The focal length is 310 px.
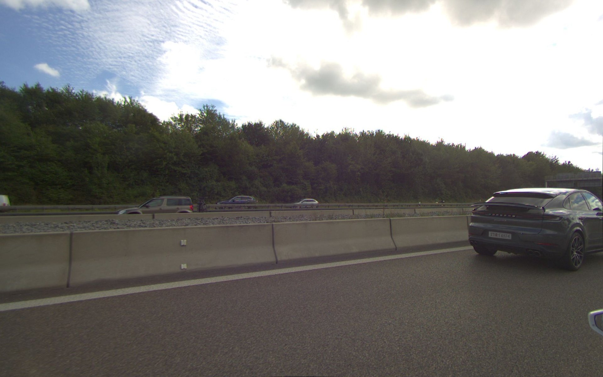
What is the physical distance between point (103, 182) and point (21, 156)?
1295 cm

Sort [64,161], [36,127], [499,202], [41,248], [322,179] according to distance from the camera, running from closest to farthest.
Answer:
[41,248] → [499,202] → [36,127] → [64,161] → [322,179]

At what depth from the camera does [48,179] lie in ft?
126

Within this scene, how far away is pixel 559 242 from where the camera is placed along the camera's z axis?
20.0ft

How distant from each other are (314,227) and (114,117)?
52.2 metres

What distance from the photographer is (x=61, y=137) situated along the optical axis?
43945mm

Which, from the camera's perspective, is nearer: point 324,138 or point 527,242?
point 527,242

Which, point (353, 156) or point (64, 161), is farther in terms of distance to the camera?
point (353, 156)

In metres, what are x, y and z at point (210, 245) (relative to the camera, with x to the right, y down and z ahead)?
(-1.80, 1.02, 5.98)

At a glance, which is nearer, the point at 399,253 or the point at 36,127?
the point at 399,253

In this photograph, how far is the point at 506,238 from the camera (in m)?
5.10

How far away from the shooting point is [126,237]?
5281 millimetres

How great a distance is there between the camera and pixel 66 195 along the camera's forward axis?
38.3 metres

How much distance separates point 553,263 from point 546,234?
1.42 m

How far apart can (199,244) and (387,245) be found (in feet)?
15.7

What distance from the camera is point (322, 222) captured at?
732 cm

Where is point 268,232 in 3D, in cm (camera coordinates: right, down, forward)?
(-75, 84, 656)

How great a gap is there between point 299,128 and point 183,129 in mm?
29472

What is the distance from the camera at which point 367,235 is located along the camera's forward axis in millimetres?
8007

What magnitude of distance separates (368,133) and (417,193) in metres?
18.2

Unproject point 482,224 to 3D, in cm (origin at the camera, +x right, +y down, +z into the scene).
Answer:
(305, 56, 528)

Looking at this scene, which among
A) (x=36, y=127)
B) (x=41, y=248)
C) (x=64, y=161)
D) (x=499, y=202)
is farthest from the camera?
(x=64, y=161)

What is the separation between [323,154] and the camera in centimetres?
6630
